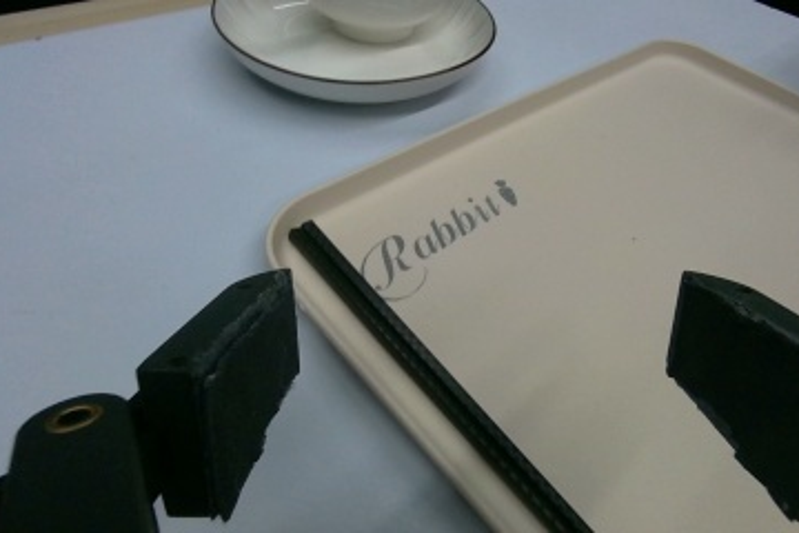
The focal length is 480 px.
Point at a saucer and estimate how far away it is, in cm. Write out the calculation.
Position in the image: (282, 38)
Edge pixels: (234, 52), (484, 52)
Apparent span = 484 − 234 = 250 px
Real span ≈ 15.5 cm
Distance from the camera = focal length × real span / apparent span = 480 × 15.5 / 250 = 29.8 cm
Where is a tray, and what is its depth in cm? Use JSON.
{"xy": [524, 229], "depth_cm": 24.6}
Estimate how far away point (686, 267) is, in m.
0.242
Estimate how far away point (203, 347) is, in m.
0.067
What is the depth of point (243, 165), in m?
0.259
